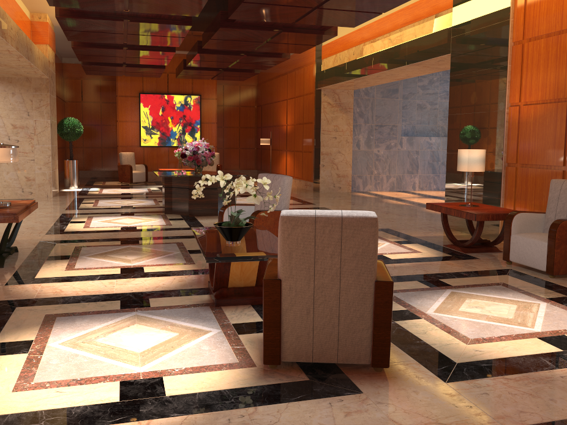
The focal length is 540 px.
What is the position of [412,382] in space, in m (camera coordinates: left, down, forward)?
(-0.73, 0.96, 3.11)

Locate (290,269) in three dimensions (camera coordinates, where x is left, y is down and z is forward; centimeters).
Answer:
(-4, 32, 307)

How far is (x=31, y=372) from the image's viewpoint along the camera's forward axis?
3.14 m

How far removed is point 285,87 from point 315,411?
15140 mm

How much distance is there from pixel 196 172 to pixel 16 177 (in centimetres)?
496

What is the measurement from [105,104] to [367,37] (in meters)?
11.2

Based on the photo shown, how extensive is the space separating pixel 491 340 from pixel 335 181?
1088 centimetres

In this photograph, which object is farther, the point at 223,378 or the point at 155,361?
the point at 155,361

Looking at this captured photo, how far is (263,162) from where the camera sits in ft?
65.1

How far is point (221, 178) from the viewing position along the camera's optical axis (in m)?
4.39

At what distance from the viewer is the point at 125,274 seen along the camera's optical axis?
543 centimetres

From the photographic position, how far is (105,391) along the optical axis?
293 cm

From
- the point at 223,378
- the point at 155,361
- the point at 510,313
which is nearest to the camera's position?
the point at 223,378

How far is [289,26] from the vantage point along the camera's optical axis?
31.2 ft

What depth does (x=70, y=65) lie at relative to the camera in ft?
61.0

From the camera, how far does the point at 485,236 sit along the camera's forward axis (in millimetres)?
7791

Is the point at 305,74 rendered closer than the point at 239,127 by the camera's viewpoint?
Yes

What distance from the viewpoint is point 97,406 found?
276 cm

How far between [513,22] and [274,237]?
15.6 feet

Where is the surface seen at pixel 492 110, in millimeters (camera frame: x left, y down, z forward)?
(-2901, -1421, 7549)

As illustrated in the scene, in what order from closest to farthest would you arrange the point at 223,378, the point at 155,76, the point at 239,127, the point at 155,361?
1. the point at 223,378
2. the point at 155,361
3. the point at 155,76
4. the point at 239,127

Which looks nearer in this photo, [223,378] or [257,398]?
[257,398]

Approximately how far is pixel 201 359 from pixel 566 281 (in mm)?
3889
